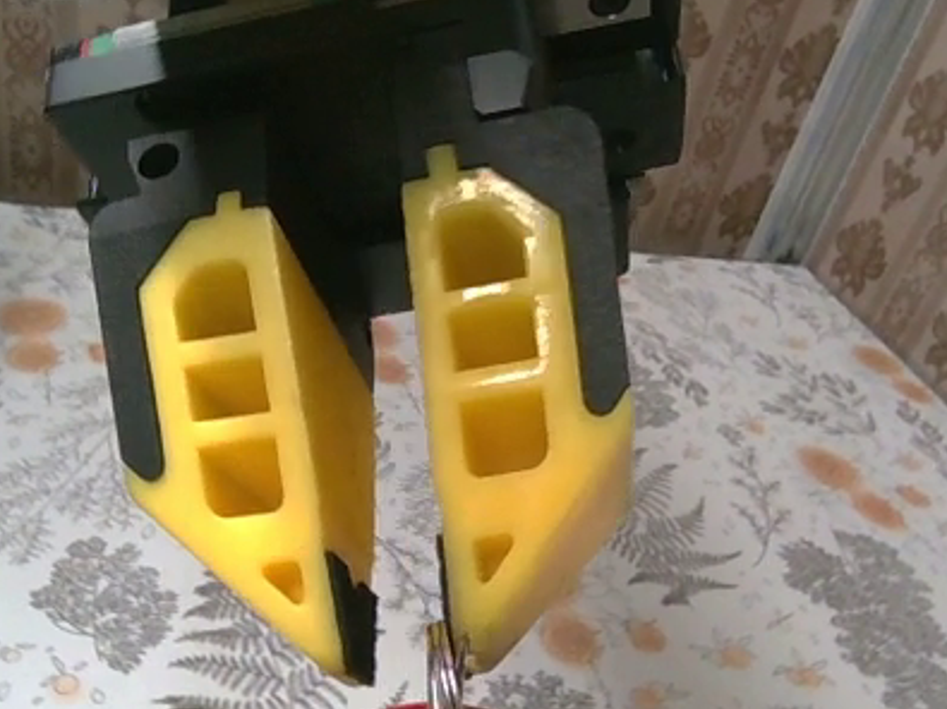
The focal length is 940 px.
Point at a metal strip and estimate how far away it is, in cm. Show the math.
Location: (859, 97)
Edge pixels: (843, 39), (899, 66)
Size in pixels = sqrt((899 - 843)**2 + (66 - 39)**2) = 62 px
True size ~ 5.3 cm
Depth = focal length * true size / size in pixels = 940 * 5.3 / 62 = 80.4 cm
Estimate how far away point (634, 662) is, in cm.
43.1
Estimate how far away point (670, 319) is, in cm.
71.0
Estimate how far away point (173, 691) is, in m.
0.37
